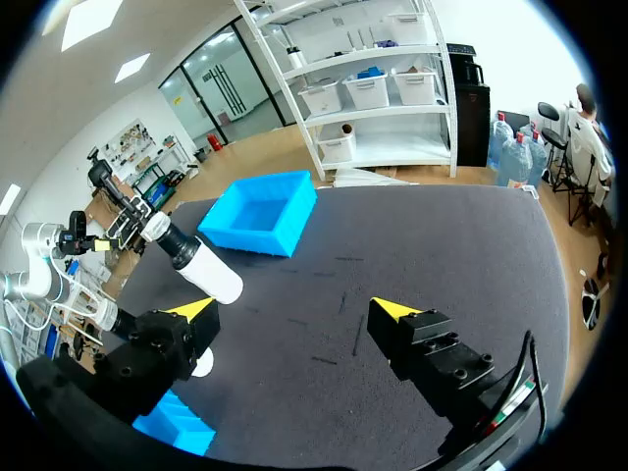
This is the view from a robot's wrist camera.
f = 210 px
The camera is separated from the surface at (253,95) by 124.7 inches.
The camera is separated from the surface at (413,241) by 11.5 inches.
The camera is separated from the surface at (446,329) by 2.4 inches.
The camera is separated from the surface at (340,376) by 8.1 inches.
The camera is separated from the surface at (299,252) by 14.5 inches.
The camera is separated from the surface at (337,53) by 44.2 inches.
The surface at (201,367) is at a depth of 9.6 inches.
